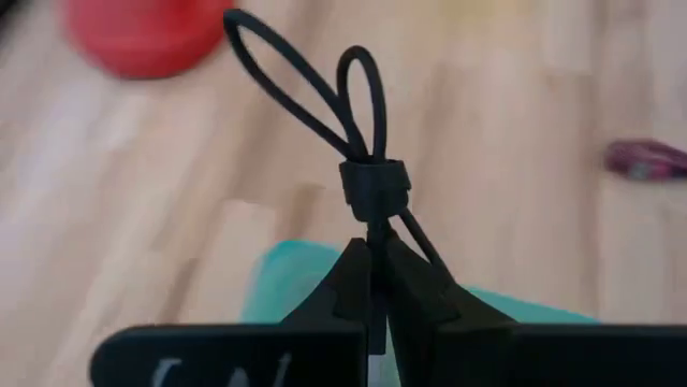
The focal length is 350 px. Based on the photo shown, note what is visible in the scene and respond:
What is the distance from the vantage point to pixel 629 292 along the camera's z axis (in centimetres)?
23.7

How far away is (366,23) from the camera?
312 millimetres

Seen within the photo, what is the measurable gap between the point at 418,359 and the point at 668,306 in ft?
0.87

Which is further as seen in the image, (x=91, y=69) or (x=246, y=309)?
(x=91, y=69)

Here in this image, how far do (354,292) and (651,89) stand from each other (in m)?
0.36

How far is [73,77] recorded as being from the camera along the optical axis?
0.29m

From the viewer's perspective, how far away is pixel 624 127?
0.916ft

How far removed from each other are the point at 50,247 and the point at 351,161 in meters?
0.25

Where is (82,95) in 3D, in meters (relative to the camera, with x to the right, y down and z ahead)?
(-0.217, -0.084, 0.283)

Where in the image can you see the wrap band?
(374, 224)

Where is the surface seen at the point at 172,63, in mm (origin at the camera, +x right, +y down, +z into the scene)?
(-144, -110, 286)

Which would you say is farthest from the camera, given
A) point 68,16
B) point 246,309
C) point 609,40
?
point 609,40

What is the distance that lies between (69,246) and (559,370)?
0.981 ft

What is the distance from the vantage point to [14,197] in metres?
0.25

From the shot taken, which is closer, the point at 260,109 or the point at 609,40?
the point at 260,109

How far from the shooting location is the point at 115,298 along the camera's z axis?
23.1 cm

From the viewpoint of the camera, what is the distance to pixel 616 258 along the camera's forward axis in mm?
244

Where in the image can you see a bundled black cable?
(365,118)

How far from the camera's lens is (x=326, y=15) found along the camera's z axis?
1.031 feet
